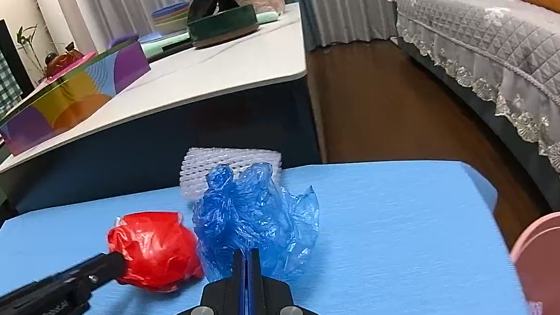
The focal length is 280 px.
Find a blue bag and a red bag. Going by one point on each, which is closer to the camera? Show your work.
Blue bag: pixel (244, 213), depth ≈ 13.9 cm
Red bag: pixel (156, 246), depth ≈ 19.5 cm
Depths: 13.9 < 19.5
Closer: blue bag
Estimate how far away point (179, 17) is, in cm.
67.0
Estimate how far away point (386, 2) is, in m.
1.488
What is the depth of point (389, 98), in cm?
100.4
